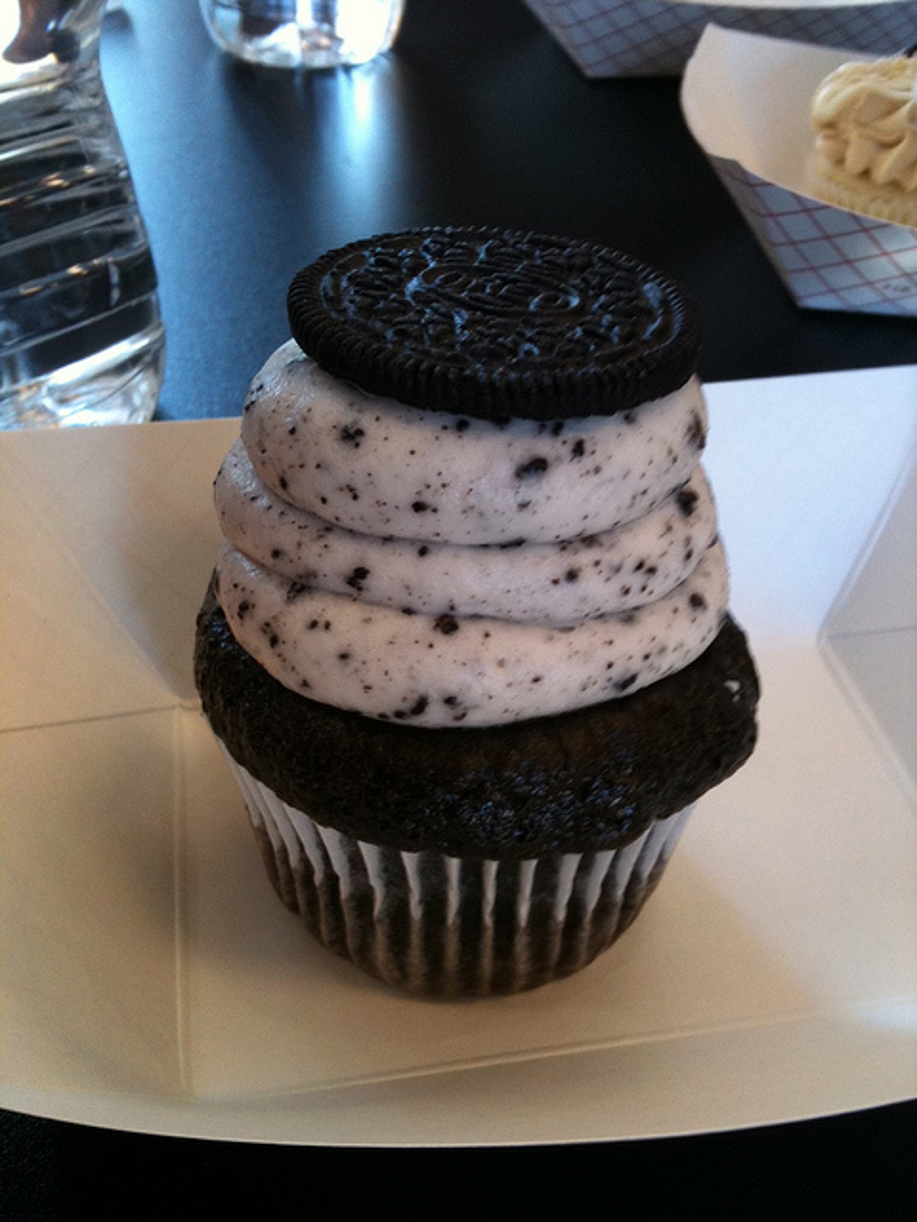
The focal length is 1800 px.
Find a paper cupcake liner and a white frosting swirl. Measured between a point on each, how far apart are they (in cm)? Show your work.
Paper cupcake liner: at (455, 900), depth ≈ 22.0 cm
White frosting swirl: at (463, 650), depth ≈ 20.0 cm
Difference in the image plane ≈ 3.1 cm
Depth difference = 22.0 - 20.0 = 2.0 cm
Distance = √(difference in the image plane² + depth difference²) = √(3.1² + 2.0²) = 3.7 cm
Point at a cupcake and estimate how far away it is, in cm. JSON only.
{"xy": [470, 606], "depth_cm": 20.0}
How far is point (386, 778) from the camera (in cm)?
20.2
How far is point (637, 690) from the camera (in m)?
0.210
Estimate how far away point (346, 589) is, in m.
0.203
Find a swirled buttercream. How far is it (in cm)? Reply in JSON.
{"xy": [463, 550], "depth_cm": 20.0}
